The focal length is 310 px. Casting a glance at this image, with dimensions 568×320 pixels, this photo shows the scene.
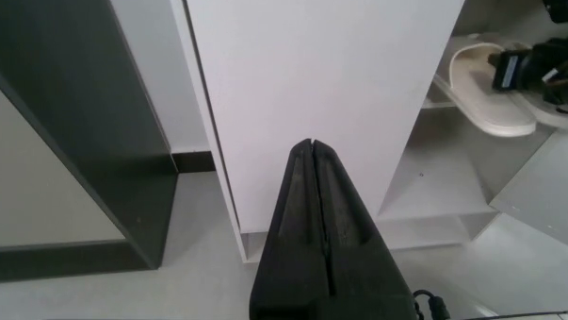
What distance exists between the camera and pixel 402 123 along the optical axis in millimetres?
340

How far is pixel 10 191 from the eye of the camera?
1.207ft

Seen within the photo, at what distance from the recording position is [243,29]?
0.249m

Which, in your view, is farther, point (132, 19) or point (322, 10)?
point (132, 19)

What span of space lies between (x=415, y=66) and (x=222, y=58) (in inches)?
7.01

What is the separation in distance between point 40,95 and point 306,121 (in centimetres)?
26.7

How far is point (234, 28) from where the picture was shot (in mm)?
248

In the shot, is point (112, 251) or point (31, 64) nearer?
point (31, 64)

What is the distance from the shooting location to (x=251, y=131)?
332mm

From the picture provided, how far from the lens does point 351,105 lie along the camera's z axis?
0.316 m

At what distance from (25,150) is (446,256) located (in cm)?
66.2

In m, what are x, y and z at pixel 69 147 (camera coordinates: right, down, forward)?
(-0.238, -0.014, 0.341)

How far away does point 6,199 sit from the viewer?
0.378 metres

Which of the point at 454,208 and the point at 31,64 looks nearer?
the point at 31,64

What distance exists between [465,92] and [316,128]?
0.239m

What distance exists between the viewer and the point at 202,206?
655mm

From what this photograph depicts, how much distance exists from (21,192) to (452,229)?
68.6 centimetres

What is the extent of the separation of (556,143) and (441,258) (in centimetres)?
28.8

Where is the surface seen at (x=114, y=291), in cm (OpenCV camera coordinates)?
(-29.7, 22.9, 53.5)

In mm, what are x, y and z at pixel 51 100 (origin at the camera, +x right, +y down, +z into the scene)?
(-242, -62, 321)

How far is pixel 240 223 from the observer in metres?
0.468
